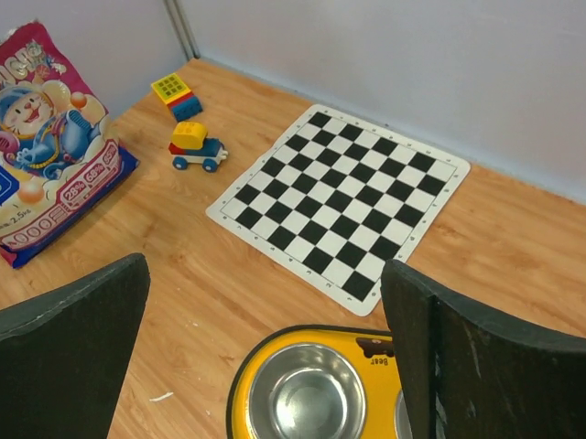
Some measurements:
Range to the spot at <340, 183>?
0.694m
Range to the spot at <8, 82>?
0.569m
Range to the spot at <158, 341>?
0.573m
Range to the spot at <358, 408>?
0.451m
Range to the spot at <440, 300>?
0.099m
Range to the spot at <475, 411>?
0.079m
